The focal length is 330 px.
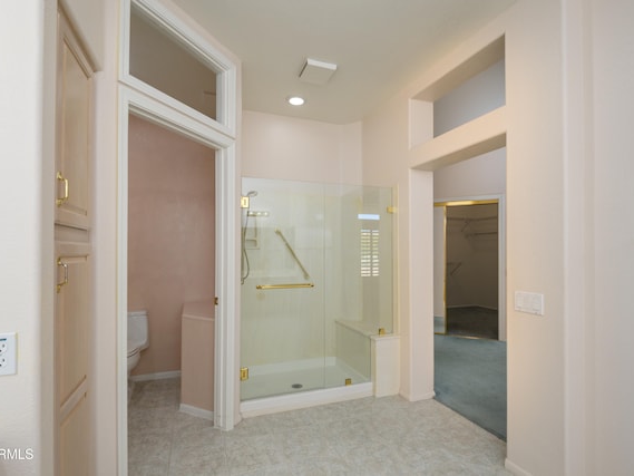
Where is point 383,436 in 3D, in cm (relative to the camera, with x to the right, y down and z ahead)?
(47, 140, 234)

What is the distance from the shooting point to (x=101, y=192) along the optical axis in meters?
1.60

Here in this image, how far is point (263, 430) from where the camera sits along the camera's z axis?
2.39 m

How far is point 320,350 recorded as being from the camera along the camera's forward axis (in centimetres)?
310

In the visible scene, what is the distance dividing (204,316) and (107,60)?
5.95ft

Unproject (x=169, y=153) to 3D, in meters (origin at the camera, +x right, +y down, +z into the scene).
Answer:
(-1.52, -0.88, 3.37)

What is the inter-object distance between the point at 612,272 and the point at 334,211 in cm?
205

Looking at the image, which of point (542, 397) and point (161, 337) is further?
point (161, 337)

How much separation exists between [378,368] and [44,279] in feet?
8.74

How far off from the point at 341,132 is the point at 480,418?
10.3ft

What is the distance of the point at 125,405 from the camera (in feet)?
5.43

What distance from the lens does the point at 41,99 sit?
0.95 metres

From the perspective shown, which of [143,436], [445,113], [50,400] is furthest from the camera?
[445,113]

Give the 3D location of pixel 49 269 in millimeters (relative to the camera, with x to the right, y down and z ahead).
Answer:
(-831, 97, 1005)

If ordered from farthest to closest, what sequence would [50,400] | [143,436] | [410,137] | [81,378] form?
[410,137] > [143,436] > [81,378] > [50,400]

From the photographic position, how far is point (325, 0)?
1940 millimetres

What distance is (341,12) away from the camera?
2044 mm

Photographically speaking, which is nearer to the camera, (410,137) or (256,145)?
(410,137)

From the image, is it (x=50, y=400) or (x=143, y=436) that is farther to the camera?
(x=143, y=436)

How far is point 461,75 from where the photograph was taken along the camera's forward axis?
2.53m

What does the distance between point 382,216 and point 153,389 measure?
2.71 metres

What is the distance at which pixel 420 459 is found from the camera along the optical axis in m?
2.08

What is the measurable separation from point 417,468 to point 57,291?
2115 millimetres
